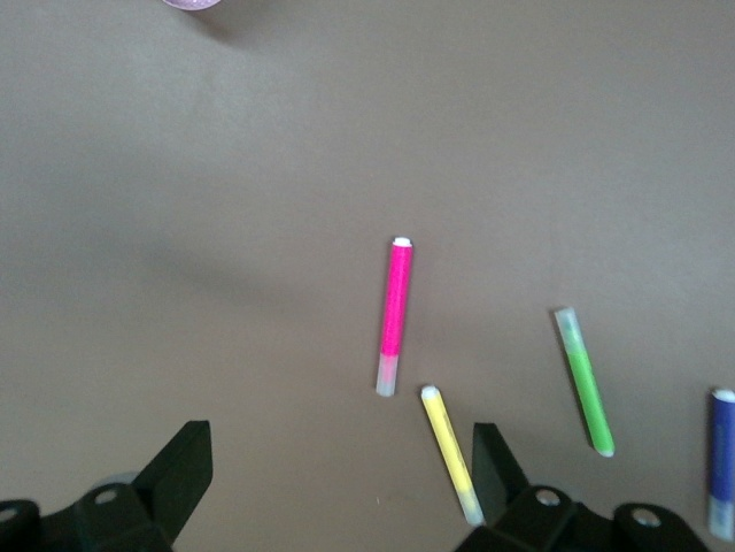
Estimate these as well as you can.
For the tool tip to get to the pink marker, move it 3.0 cm to the right, 1.9 cm up and 20.0 cm forward.
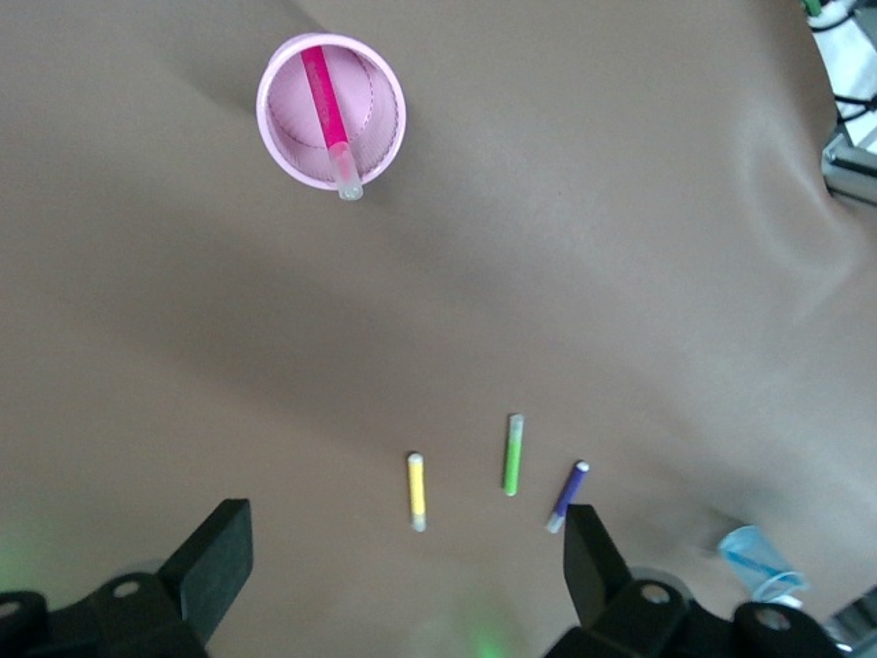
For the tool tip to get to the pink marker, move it 6.9 cm to the left, 20.3 cm up and 20.8 cm forward.
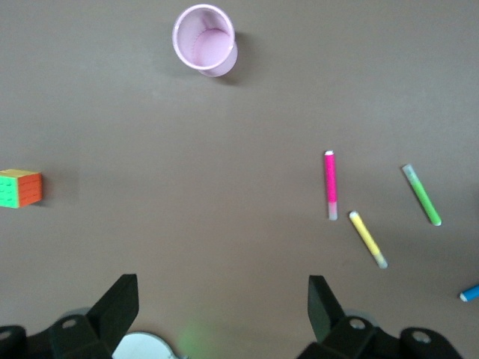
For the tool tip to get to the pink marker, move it 17.5 cm to the right, 2.3 cm up and 38.1 cm forward.
